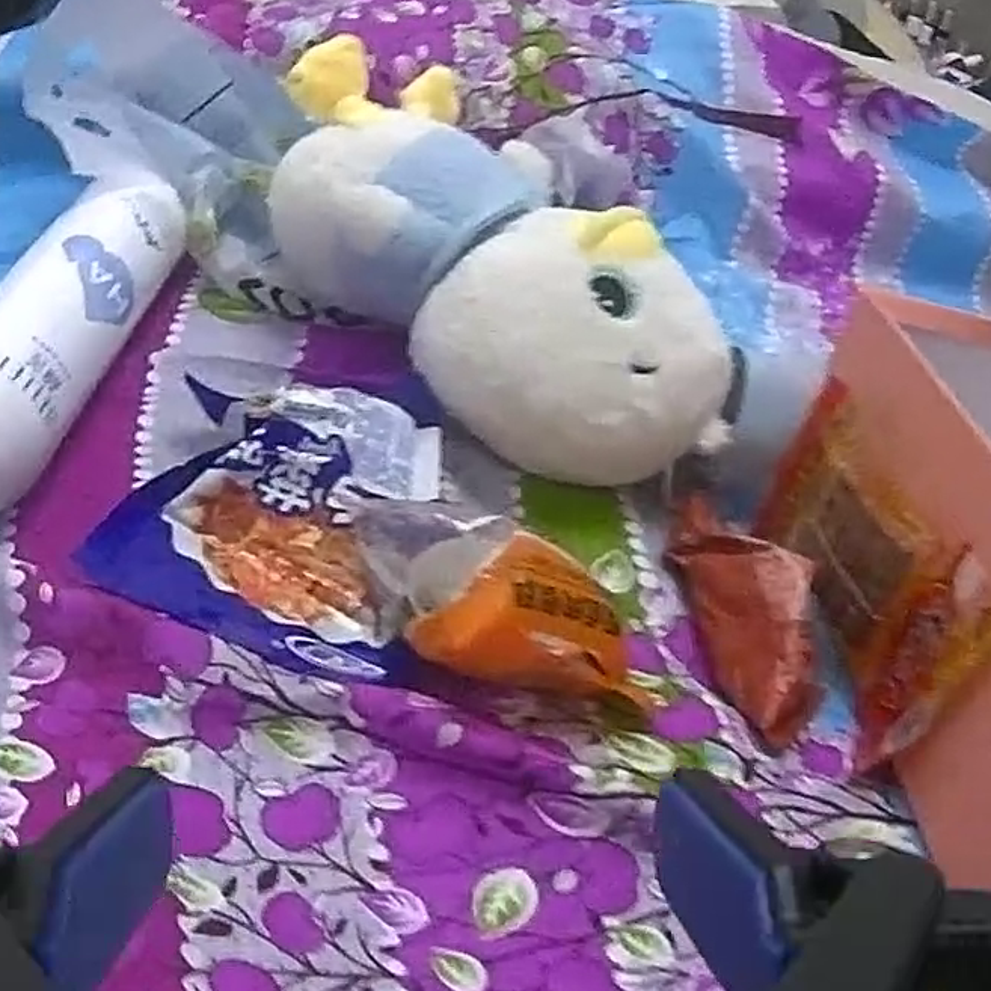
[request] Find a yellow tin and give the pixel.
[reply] Yellow tin not visible
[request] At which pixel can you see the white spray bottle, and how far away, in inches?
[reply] (35, 353), 15.4 in
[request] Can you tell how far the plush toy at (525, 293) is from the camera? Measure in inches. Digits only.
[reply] 17.2
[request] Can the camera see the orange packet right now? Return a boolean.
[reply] True
